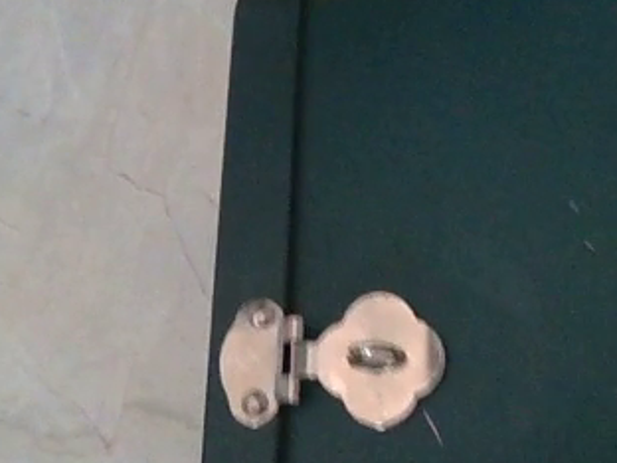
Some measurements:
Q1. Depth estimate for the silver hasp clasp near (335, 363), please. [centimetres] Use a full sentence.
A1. The silver hasp clasp near (335, 363) has a depth from the camera of 13.4 centimetres.

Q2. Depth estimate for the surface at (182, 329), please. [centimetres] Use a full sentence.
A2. The surface at (182, 329) has a depth from the camera of 29.8 centimetres.

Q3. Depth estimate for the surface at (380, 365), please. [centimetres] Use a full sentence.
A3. The surface at (380, 365) has a depth from the camera of 13.2 centimetres.

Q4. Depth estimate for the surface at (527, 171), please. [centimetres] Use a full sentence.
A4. The surface at (527, 171) has a depth from the camera of 13.9 centimetres.

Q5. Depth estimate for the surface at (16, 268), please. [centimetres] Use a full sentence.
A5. The surface at (16, 268) has a depth from the camera of 33.9 centimetres.

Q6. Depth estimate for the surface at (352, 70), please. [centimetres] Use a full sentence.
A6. The surface at (352, 70) has a depth from the camera of 15.8 centimetres.

